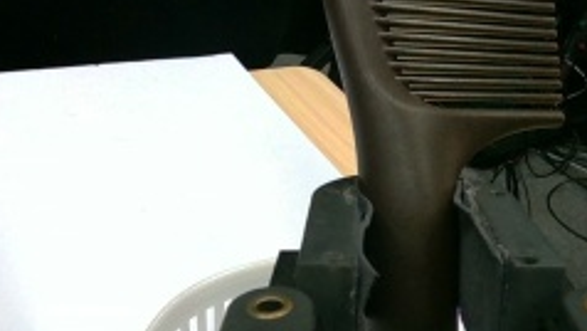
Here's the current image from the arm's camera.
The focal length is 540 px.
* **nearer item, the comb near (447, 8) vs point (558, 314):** Point (558, 314).
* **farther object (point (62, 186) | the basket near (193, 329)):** Point (62, 186).
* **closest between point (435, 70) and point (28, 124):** Point (435, 70).
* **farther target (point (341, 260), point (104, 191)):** Point (104, 191).
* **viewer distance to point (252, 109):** 46 cm.
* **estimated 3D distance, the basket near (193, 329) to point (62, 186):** 20 cm.
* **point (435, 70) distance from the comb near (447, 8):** 1 cm.
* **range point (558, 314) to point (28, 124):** 39 cm.
